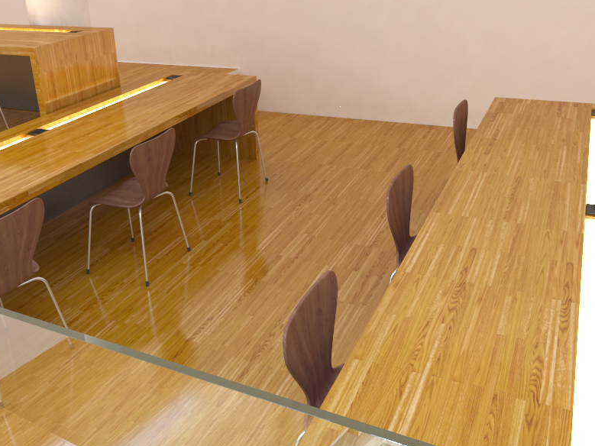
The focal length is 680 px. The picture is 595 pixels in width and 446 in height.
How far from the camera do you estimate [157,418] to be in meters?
1.46

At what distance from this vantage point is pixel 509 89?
5414 mm

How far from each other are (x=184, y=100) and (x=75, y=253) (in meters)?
1.19

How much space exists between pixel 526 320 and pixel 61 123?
2916 millimetres

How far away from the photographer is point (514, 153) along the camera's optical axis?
124 inches

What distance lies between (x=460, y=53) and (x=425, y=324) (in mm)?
4058

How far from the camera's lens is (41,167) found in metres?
3.07

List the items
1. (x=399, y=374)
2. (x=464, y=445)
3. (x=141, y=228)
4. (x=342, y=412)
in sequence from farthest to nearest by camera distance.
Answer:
(x=141, y=228), (x=399, y=374), (x=342, y=412), (x=464, y=445)

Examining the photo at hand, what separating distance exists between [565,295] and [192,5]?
4987 millimetres

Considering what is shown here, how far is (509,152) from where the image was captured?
3155 mm

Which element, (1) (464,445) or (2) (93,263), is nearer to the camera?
(1) (464,445)

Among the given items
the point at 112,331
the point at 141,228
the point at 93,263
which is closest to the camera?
the point at 112,331

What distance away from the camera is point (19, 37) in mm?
4191

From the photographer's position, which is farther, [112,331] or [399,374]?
[112,331]

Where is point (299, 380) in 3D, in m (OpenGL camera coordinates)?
(0.00, -0.41, -1.74)

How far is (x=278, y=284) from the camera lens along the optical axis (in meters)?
3.28

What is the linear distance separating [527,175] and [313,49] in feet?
11.0

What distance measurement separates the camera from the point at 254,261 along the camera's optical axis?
11.5ft

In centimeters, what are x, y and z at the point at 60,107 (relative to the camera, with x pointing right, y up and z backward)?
(-144, 70, -408)

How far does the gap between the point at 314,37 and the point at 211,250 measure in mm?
2852

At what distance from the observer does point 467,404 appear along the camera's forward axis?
1.54 m

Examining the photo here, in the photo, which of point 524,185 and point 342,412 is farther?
point 524,185

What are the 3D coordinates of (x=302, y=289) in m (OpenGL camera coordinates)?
(0.02, -0.32, -3.24)
